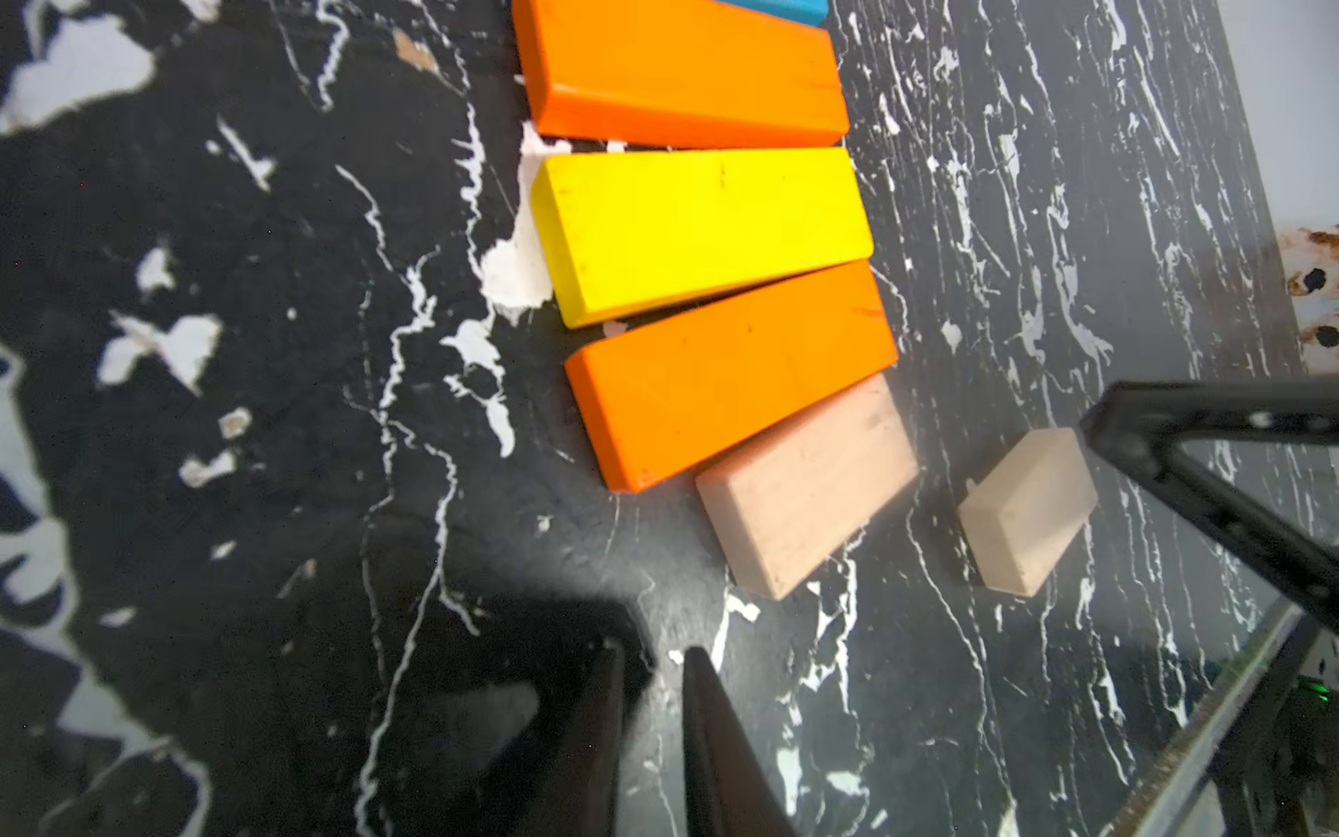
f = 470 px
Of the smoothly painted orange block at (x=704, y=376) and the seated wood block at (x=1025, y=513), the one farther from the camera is the seated wood block.
